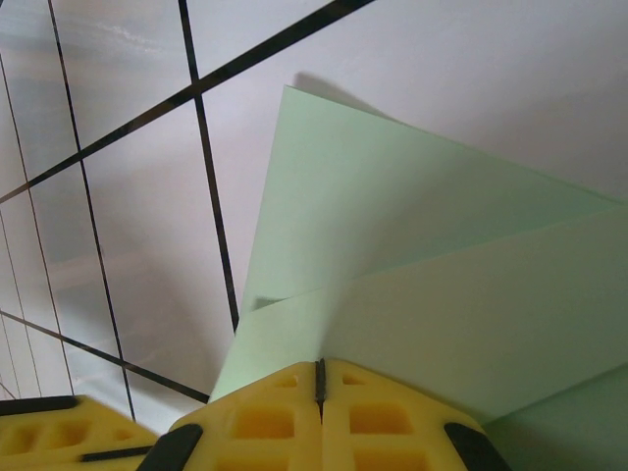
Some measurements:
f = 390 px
Estimate depth: pixel (x=186, y=102). Answer in a sentence.
That's 11.4 cm.
Work out how far pixel (x=201, y=169) is from the camera's viewpoint. Tell me briefly.
Close to 11.5 cm.
Depth estimate for pixel (x=480, y=288), please. Tell me briefly.
Roughly 6.7 cm.
Judging from the image, how far is pixel (x=506, y=221) from pixel (x=186, y=102)? Tell me briefly.
Around 9.4 cm.
